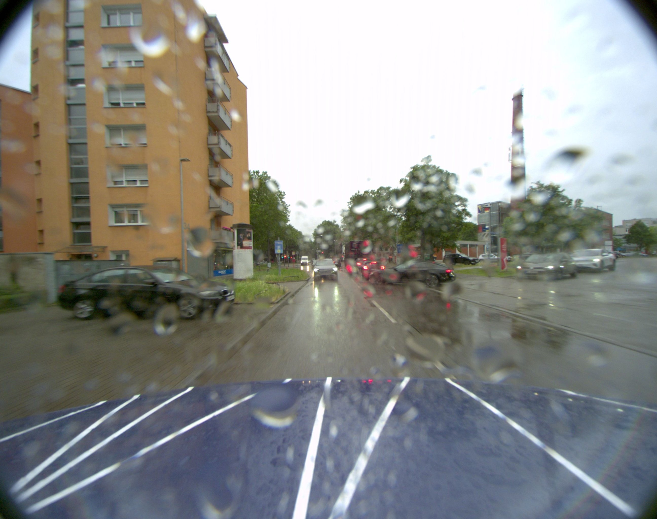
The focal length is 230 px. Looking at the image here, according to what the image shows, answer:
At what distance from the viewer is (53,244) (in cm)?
1656

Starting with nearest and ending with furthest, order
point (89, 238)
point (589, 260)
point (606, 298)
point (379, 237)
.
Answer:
point (606, 298) < point (589, 260) < point (89, 238) < point (379, 237)

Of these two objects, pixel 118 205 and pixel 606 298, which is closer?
pixel 606 298

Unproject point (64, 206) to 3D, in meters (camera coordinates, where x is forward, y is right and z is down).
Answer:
(16.22, -18.64, -3.87)

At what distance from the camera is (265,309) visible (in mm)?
7887

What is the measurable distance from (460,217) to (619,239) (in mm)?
101517

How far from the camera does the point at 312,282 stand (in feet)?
56.9

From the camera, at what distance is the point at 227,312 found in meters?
7.41

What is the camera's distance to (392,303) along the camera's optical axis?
8.55 m

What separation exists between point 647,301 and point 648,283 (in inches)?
252

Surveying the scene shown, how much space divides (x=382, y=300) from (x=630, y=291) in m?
9.54

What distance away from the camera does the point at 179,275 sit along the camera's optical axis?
24.2ft

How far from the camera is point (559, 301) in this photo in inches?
311

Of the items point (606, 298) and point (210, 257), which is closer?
point (606, 298)

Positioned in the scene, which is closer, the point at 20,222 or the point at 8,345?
the point at 8,345

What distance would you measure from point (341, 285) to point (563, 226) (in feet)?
83.4

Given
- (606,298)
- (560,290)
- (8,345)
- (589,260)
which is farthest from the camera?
(589,260)

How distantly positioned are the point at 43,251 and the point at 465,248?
66.6 m

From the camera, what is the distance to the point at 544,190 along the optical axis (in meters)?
24.9

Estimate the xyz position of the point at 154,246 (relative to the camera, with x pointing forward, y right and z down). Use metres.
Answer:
(16.24, -12.32, -1.06)

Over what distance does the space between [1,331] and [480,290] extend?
16.4m

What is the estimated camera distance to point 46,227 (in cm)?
1687

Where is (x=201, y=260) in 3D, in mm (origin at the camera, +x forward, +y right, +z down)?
(18659, -10408, -132)
